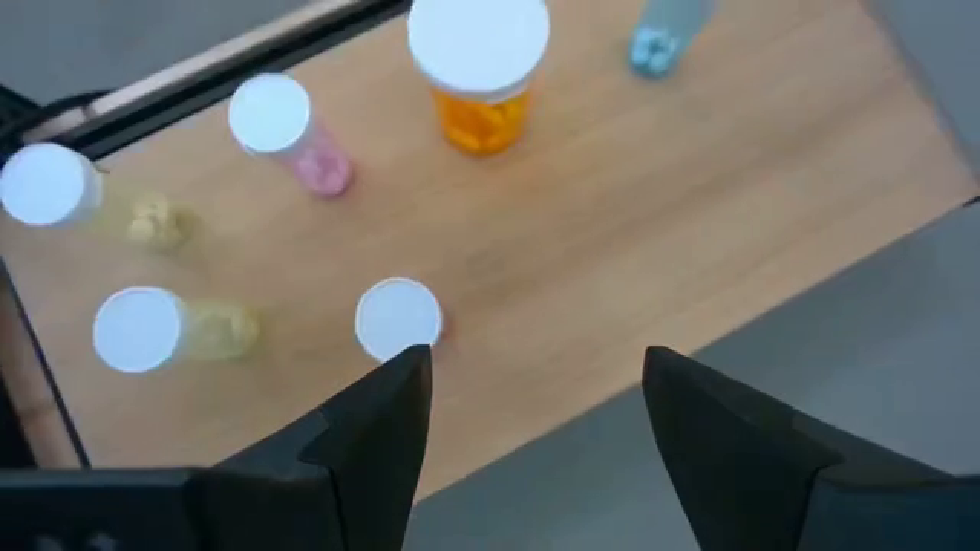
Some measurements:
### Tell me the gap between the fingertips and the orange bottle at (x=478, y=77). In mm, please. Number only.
95

